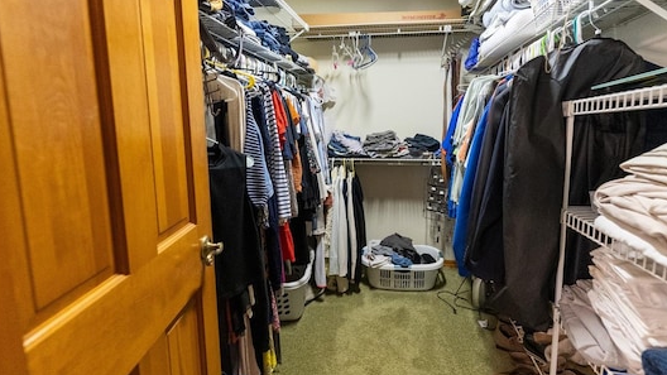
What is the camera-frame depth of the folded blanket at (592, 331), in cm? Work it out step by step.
Edge pixels: (580, 281), (620, 370)
Physical size across the view: about 27.8 cm
Apparent size = sqrt((620 - 580)^2 + (370 - 281)^2) = 98 px
Focal length: about 320 px
Distance from the camera = focal length * physical size / apparent size = 320 * 27.8 / 98 = 90.8 cm
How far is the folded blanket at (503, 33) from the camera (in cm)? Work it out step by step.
Edge pixels: (478, 55), (533, 18)
Physical size across the view: about 32.4 cm
Apparent size = sqrt((533 - 478)^2 + (55 - 18)^2) = 66 px
Distance from the camera = focal length * physical size / apparent size = 320 * 32.4 / 66 = 157.1 cm
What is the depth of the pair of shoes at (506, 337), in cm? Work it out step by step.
Edge pixels: (508, 323), (508, 352)
Physical size across the view: about 15.8 cm
Apparent size = 352 - 323 = 29 px
Distance from the camera = focal length * physical size / apparent size = 320 * 15.8 / 29 = 174.3 cm
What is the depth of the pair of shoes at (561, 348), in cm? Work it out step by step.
Edge pixels: (544, 357), (572, 345)
Physical size across the view: about 11.3 cm
Apparent size = sqrt((572 - 544)^2 + (357 - 345)^2) = 30 px
Distance from the camera = focal length * physical size / apparent size = 320 * 11.3 / 30 = 120.5 cm
